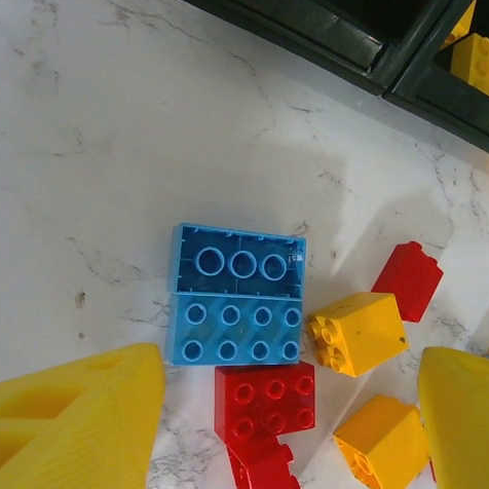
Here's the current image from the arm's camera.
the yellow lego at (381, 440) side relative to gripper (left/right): Right.
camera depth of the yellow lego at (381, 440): 8.2 inches.
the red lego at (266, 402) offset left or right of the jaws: Left 0.5 inches.
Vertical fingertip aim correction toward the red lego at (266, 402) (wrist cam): Down.
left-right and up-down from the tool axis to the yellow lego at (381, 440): Right 1.8 inches and down 4.7 inches.
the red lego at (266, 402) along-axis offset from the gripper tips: 2.4 inches.
